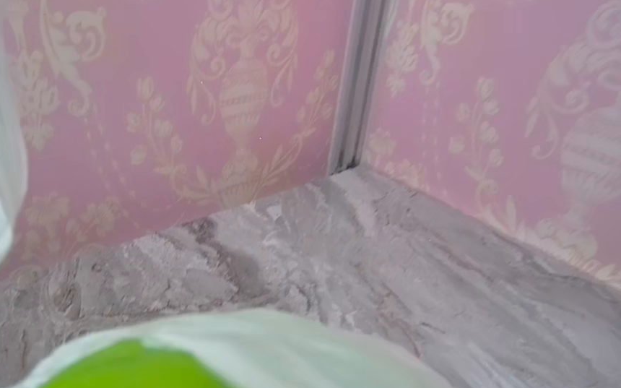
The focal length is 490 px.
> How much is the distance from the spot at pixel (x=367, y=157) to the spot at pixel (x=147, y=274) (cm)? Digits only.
45.2
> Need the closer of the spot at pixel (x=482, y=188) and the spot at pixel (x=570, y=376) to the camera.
spot at pixel (x=570, y=376)
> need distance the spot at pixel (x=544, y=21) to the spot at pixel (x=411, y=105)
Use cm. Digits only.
18.6
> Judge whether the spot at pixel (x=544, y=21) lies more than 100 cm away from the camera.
no
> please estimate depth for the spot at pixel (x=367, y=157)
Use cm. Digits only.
83.1
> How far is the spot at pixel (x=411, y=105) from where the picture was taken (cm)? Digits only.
75.5
